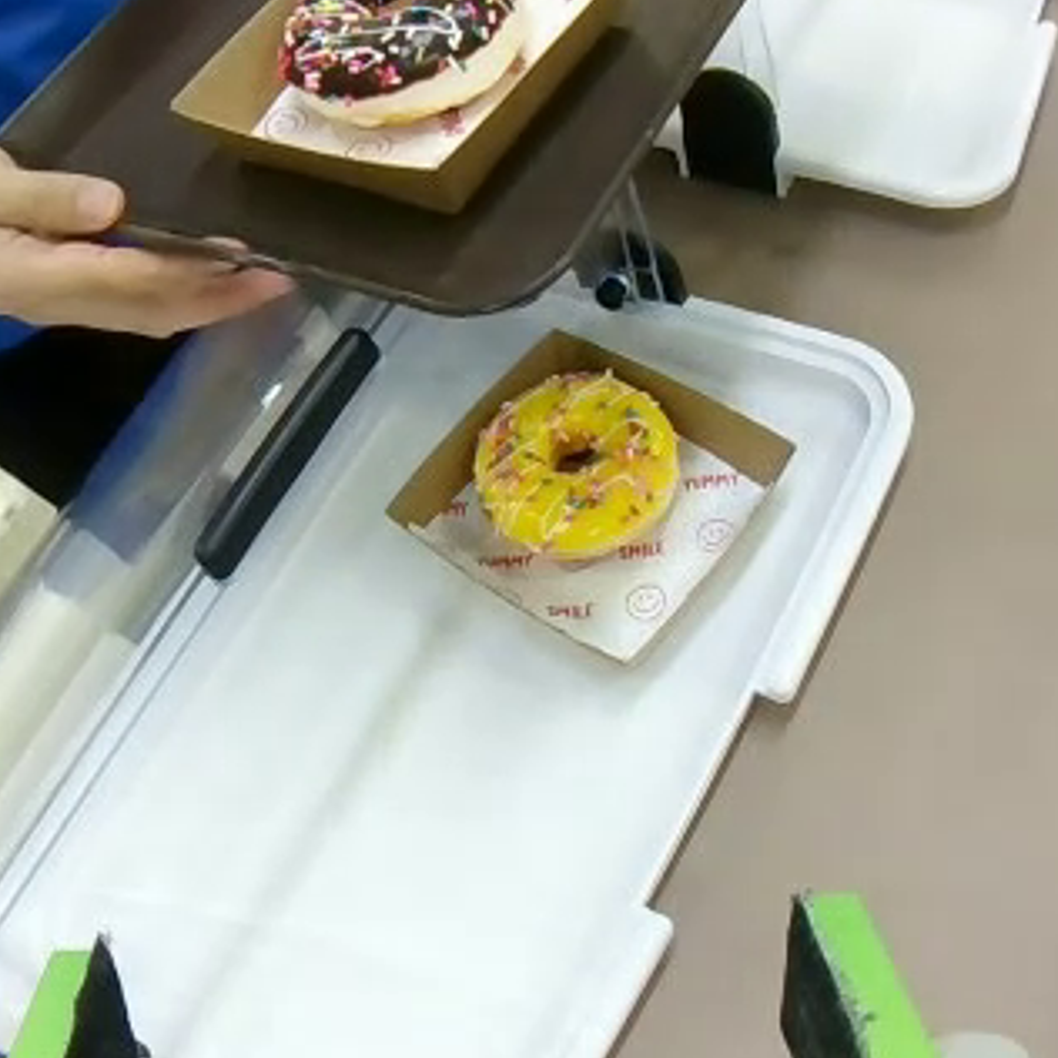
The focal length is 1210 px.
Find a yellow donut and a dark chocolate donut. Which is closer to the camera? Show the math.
Yellow donut: at (580, 460), depth ~ 54.7 cm
Dark chocolate donut: at (406, 8), depth ~ 40.7 cm
Compare the depths: 40.7 < 54.7
Answer: dark chocolate donut
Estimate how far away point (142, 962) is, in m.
0.508
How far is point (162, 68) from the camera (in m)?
0.511
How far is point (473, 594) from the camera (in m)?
0.553
